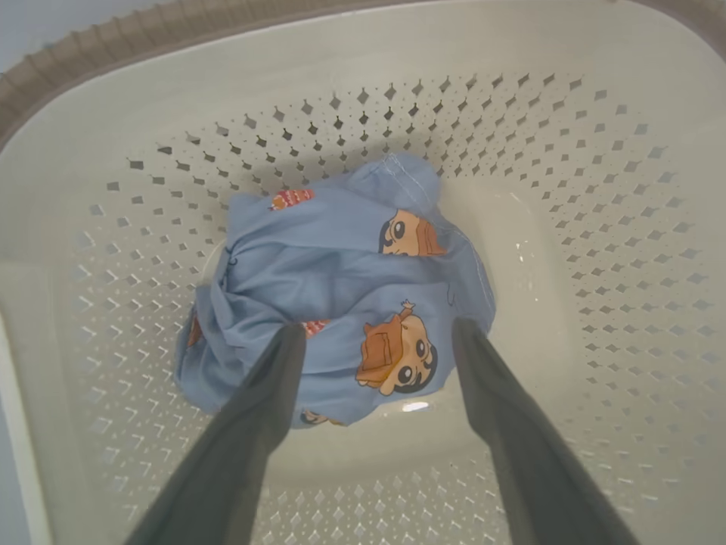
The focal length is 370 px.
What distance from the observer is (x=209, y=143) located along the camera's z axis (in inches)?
6.66

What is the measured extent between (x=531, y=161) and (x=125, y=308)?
23.3cm

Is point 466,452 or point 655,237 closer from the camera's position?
point 655,237

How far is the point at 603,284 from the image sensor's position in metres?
0.212

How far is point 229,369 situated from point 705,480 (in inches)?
8.71

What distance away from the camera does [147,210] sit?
0.182m

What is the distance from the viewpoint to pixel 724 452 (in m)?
0.137

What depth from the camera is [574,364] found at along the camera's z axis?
23.2cm

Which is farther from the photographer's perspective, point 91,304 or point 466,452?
point 466,452

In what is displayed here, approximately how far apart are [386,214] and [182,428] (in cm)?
15.6

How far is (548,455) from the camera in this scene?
0.059 metres

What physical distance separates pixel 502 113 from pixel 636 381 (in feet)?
0.534

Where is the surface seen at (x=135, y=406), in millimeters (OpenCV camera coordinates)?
(-107, 64, 177)

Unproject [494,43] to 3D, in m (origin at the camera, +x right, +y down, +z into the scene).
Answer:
(0.052, -0.091, 0.146)

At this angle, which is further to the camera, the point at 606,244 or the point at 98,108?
the point at 606,244

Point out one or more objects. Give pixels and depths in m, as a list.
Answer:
- clothes [330, 266]: 0.179 m
- basket [586, 190]: 0.206 m

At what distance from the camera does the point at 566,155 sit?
201 mm

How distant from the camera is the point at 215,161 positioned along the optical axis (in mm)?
182
